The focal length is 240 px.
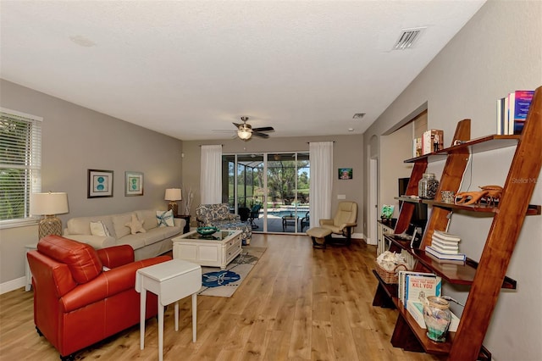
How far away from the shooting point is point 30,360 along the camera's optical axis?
195 cm

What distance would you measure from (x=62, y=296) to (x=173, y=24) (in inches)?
90.8

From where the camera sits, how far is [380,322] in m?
2.53

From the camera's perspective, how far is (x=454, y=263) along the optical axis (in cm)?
179

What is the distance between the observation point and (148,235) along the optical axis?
4.45m

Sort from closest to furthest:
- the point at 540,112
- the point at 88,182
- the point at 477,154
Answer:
the point at 540,112
the point at 477,154
the point at 88,182

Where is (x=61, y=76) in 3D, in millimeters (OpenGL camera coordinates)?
(-2609, 1291, -3014)

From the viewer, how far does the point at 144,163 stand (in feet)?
18.7

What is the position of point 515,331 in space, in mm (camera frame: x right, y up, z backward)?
(1541, -954, -1527)

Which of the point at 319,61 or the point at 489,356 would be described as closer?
the point at 489,356

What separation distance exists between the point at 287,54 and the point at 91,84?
2680mm

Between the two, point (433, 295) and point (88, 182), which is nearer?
point (433, 295)

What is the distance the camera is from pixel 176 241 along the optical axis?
164 inches

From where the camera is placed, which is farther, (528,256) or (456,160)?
(456,160)

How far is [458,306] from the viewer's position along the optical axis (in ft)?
6.81

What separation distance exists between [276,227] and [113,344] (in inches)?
203

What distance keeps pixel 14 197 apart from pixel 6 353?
218cm

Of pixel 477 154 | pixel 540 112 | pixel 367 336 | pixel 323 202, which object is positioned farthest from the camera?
pixel 323 202

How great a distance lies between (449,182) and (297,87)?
7.10ft

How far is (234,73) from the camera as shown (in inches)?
114

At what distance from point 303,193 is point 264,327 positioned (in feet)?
15.0

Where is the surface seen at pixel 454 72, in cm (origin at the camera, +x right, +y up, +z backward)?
(164, 97, -217)

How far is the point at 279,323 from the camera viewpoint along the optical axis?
2512 millimetres
